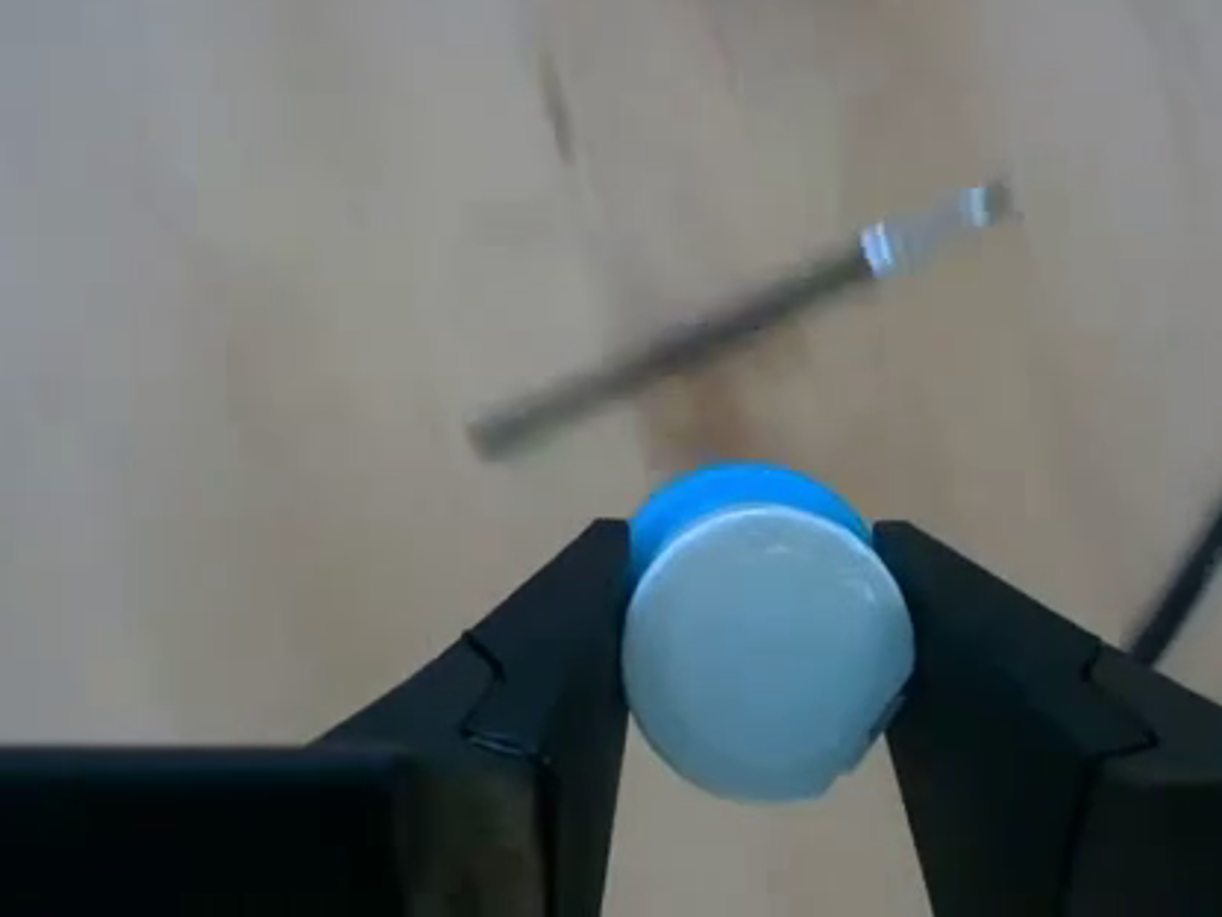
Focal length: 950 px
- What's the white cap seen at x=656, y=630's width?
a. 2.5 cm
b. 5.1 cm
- a
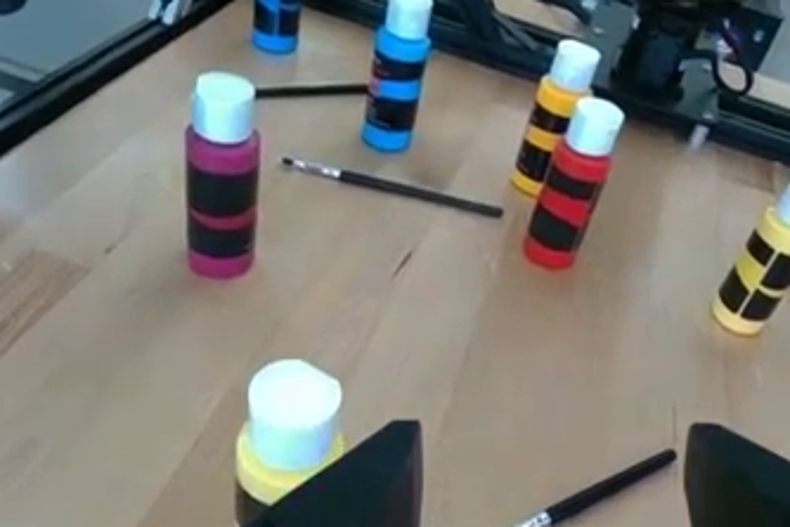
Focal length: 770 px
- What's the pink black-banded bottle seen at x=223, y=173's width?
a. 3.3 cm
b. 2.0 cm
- a
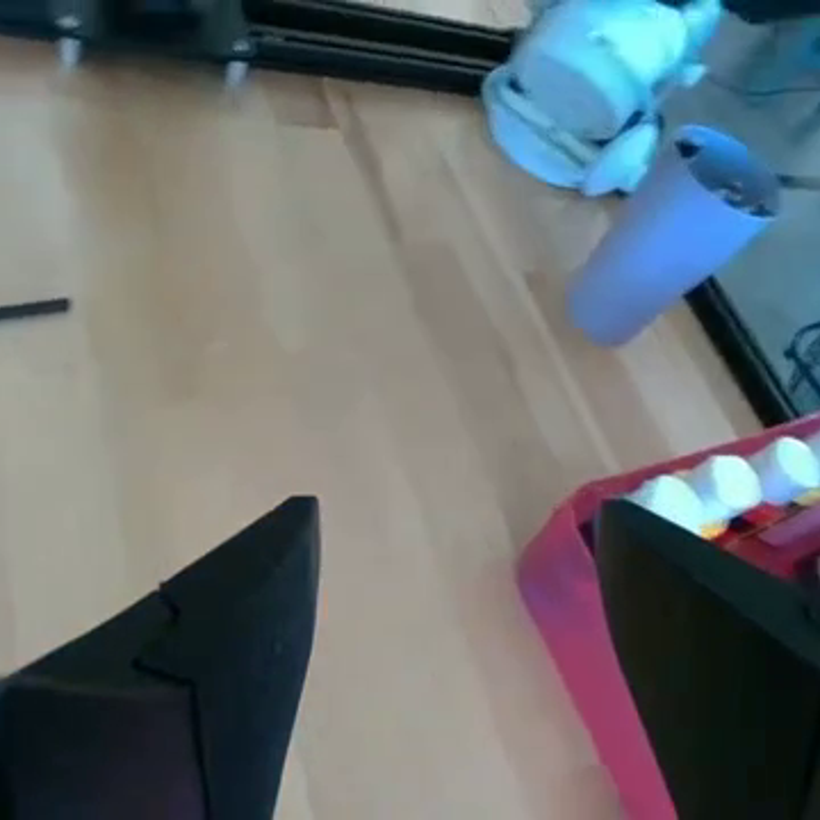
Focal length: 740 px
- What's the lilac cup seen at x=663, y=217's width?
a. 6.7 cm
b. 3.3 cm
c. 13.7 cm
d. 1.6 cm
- a
